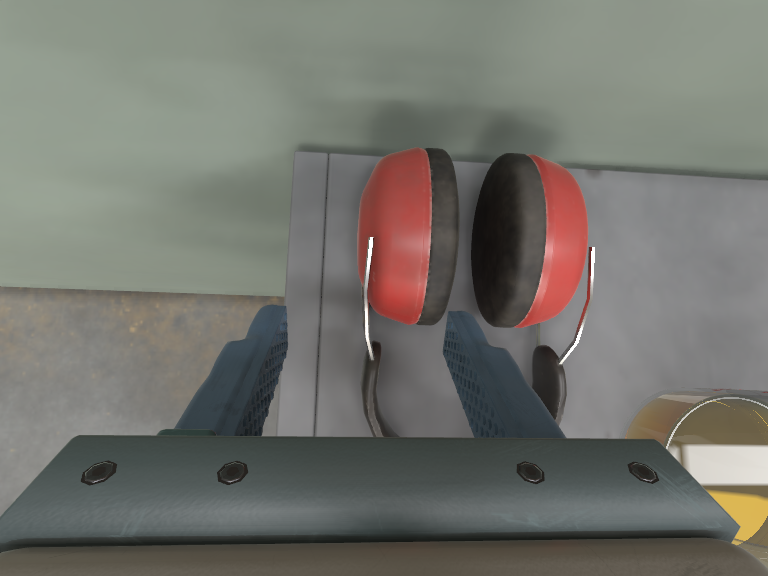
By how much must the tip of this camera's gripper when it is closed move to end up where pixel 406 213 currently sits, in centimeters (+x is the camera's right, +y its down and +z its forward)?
(1.7, -5.2, 2.5)

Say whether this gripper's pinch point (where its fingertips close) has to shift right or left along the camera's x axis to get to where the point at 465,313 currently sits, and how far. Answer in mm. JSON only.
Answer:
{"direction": "right", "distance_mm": 39}

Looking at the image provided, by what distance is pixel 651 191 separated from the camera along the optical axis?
0.289m

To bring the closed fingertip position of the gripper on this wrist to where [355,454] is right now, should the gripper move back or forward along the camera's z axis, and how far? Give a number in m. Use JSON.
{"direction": "back", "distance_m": 0.093}

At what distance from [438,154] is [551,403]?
0.150 metres

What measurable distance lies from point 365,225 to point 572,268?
106 mm

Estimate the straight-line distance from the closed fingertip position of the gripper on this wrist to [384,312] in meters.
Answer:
0.051

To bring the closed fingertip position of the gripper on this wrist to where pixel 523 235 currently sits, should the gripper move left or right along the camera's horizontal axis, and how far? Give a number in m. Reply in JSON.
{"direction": "right", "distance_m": 0.074}

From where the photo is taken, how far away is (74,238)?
55.1cm

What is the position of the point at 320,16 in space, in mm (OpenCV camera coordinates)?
(-27, -115, 168)

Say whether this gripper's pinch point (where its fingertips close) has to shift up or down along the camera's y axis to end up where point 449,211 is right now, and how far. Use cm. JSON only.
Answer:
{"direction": "up", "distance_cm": 5.3}

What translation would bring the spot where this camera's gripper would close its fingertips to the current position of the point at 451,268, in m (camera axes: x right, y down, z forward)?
(0.039, -0.026, 0.029)

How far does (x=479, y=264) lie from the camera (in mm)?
241

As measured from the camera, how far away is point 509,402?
0.106 meters

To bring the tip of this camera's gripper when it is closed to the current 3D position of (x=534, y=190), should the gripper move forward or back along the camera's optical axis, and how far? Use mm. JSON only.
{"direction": "forward", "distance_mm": 31}

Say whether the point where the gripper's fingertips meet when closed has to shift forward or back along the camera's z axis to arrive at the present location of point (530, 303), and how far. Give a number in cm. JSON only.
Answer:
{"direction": "forward", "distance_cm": 4.0}

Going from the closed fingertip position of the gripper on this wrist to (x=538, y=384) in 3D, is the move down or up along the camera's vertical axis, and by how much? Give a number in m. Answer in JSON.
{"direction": "down", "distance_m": 0.041}

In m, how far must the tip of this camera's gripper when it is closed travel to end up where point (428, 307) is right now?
0.049

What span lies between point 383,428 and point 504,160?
0.522 feet

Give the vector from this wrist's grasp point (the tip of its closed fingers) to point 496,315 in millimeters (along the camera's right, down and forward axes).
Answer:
(69, -2, 54)
